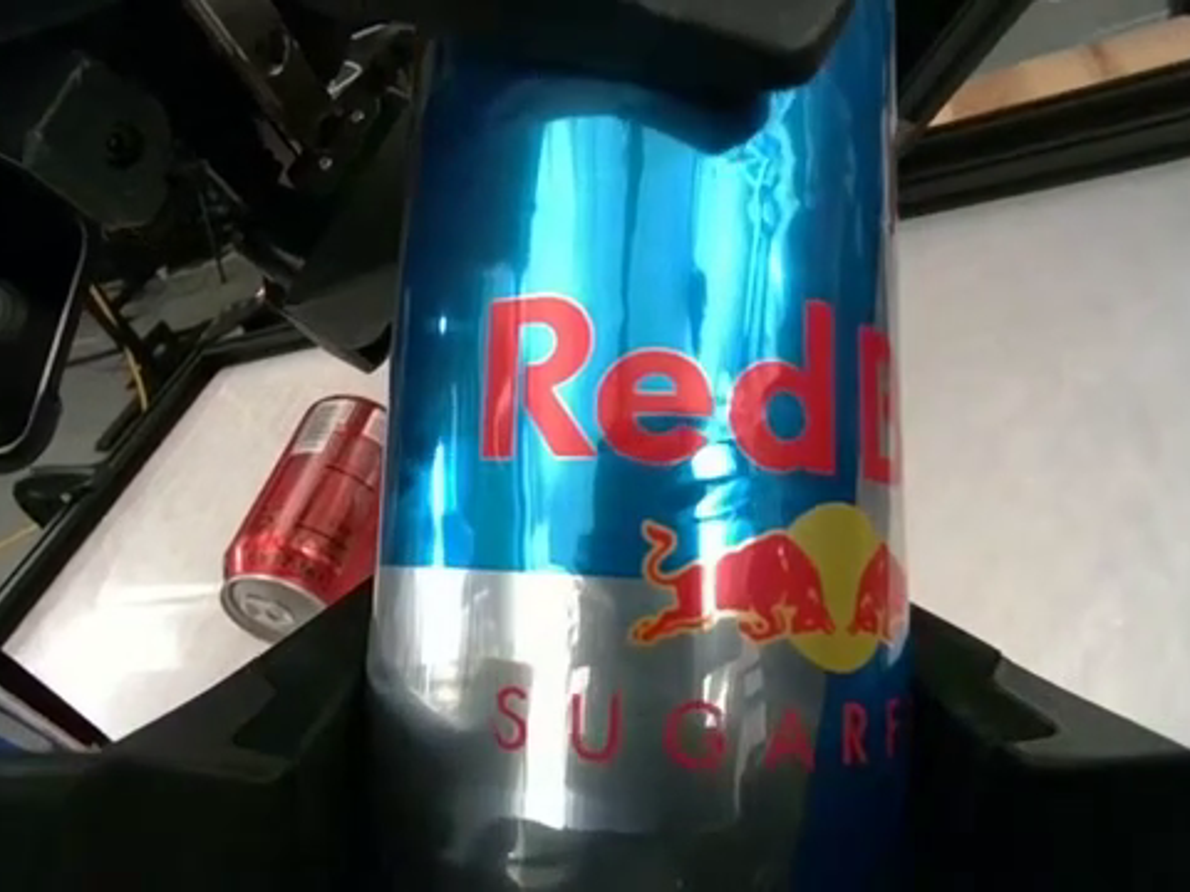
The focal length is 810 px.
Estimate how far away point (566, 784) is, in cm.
6.1
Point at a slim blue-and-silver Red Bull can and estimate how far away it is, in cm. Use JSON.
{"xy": [643, 655], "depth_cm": 6.3}
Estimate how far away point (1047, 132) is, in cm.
43.0
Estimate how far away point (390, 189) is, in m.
0.142
